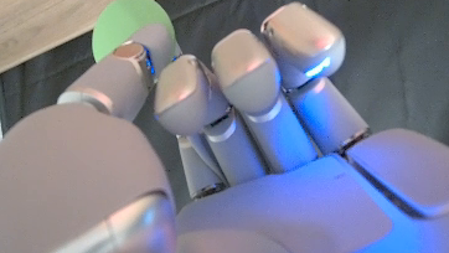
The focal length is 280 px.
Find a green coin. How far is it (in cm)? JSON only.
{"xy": [133, 11], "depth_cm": 12.4}
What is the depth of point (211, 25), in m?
0.516
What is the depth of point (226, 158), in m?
0.100
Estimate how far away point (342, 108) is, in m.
0.092
